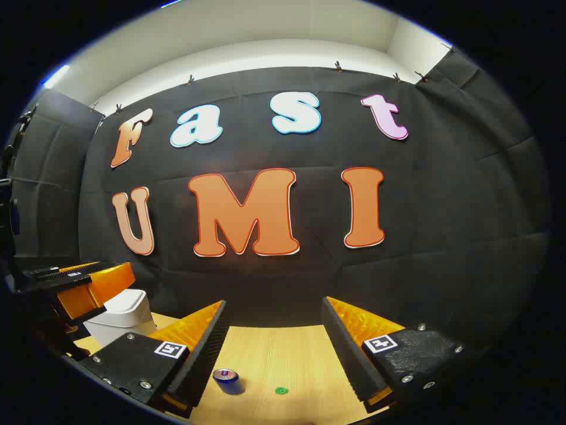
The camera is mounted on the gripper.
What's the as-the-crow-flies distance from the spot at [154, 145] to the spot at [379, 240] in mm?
986 millimeters.
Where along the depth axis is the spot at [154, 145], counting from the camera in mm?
618 millimeters.
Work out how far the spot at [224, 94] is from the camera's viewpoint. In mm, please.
640 millimeters.
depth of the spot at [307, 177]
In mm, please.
597 millimeters.
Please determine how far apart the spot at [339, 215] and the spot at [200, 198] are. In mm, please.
466 millimeters.
